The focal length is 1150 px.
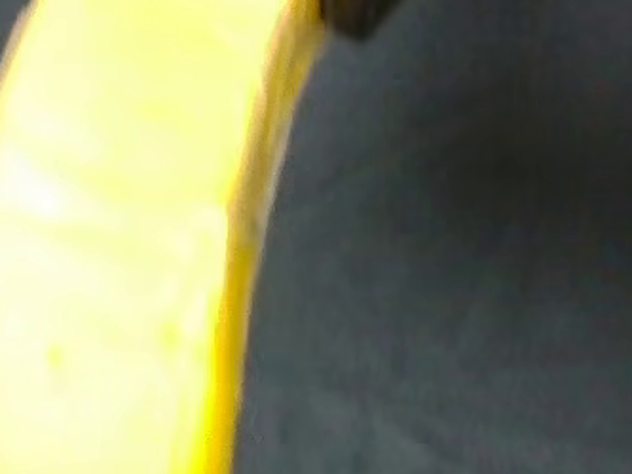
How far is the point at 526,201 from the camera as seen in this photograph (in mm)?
368

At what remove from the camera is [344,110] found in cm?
37.3

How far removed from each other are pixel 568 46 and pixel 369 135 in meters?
0.069

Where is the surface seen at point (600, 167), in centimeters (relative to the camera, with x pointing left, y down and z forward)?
(-8.8, -2.1, 37.1)

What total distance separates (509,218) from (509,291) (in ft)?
0.075

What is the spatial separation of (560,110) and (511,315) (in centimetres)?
6.8

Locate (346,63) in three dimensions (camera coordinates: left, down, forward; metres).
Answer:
(-0.010, -0.056, 0.377)

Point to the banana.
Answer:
[111,330]

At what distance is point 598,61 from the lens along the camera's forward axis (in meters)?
0.379

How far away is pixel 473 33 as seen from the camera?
1.246 feet

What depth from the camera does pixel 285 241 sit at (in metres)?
0.363

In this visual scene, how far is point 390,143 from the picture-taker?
1.217 feet

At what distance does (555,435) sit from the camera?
352 mm

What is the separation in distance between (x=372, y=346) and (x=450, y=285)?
0.031 m

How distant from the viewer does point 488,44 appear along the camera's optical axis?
0.379m
